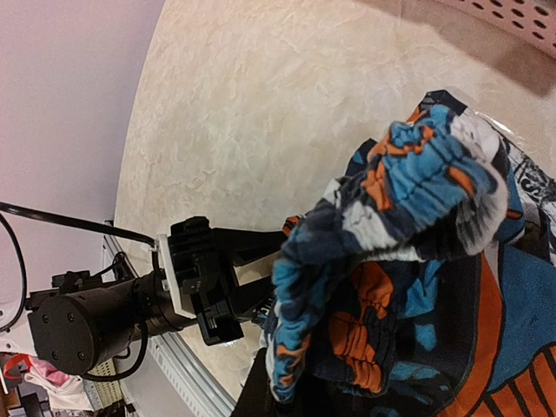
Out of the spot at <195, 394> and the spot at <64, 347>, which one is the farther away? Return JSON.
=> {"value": "spot at <195, 394>"}
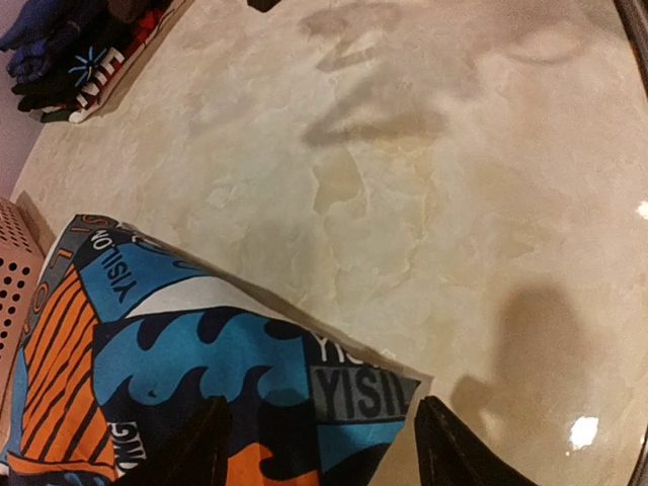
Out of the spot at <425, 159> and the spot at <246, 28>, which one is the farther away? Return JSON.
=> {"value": "spot at <246, 28>"}
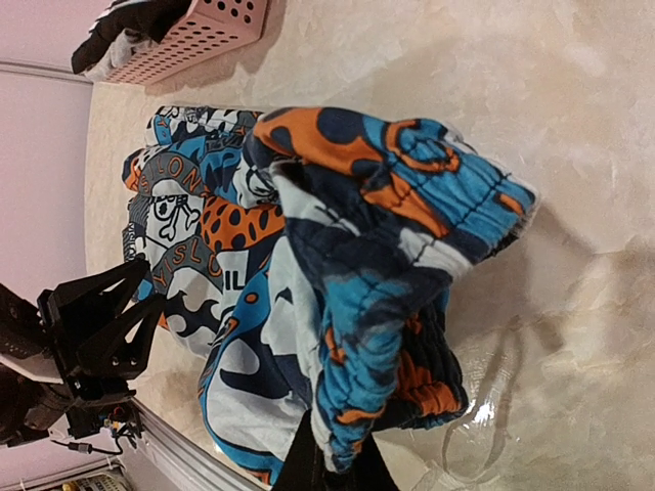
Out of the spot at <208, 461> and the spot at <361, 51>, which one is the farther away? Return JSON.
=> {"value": "spot at <208, 461>"}
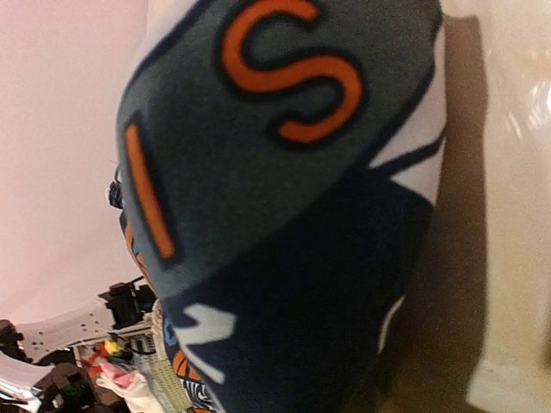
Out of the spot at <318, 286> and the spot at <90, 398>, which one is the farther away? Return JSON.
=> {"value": "spot at <90, 398>"}
